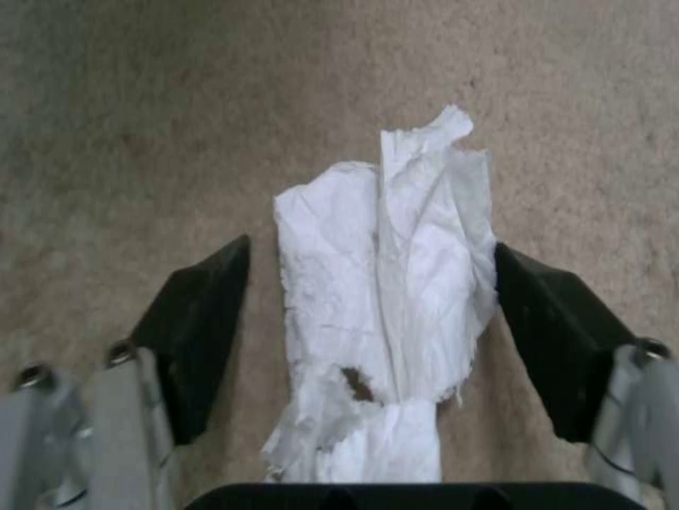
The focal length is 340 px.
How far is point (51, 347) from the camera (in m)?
0.119
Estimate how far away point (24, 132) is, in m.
0.141
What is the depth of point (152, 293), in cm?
12.8
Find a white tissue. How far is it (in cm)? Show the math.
Location: (387, 263)
Edge pixels: (285, 290), (495, 299)
Span in pixels = √((495 - 285)² + (299 - 290)²) = 210 px
Real span ≈ 7.7 cm
Distance = focal length × real span / span in pixels = 340 × 7.7 / 210 = 12.5 cm
